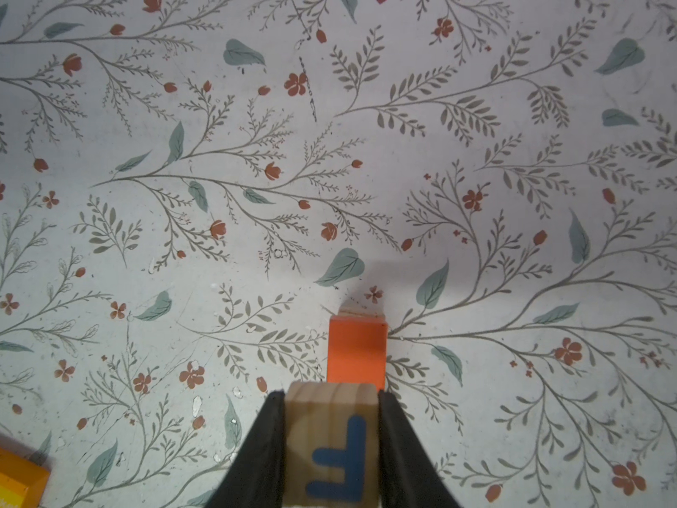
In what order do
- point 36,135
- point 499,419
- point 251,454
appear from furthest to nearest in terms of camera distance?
point 36,135 → point 499,419 → point 251,454

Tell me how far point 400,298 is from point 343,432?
113mm

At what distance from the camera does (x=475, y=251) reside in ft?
0.616

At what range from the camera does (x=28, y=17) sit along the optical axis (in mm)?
209

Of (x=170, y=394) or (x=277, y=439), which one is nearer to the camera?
(x=277, y=439)

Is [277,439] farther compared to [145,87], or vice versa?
[145,87]

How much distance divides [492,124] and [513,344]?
13.5 cm

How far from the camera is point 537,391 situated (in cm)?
18.3

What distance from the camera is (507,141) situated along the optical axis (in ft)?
0.623

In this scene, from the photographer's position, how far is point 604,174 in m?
0.187

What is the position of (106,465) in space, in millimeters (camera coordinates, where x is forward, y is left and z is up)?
(192, 157, -134)

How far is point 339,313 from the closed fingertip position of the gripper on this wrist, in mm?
94

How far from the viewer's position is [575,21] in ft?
0.628

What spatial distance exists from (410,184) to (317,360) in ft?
0.412

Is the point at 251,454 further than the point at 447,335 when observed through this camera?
No

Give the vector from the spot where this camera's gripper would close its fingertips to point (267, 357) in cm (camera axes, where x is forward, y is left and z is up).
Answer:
(9.5, 4.4, -1.6)

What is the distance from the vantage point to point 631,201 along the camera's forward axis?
185 millimetres

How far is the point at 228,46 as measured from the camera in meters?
0.201

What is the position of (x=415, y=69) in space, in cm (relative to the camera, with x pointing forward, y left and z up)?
(19.5, -5.3, 12.0)

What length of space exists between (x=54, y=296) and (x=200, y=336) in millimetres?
112

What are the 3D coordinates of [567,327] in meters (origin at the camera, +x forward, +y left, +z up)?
(0.183, -0.144, -0.043)

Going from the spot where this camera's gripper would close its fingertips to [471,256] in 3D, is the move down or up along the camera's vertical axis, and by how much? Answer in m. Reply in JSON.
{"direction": "up", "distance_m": 0.047}

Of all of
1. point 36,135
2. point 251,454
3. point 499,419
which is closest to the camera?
point 251,454

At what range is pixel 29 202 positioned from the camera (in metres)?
0.203

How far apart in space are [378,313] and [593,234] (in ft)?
0.478

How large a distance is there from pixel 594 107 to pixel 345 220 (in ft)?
0.583

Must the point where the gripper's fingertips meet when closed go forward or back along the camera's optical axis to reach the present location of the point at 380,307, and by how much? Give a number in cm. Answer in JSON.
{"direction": "forward", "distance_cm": 9.3}
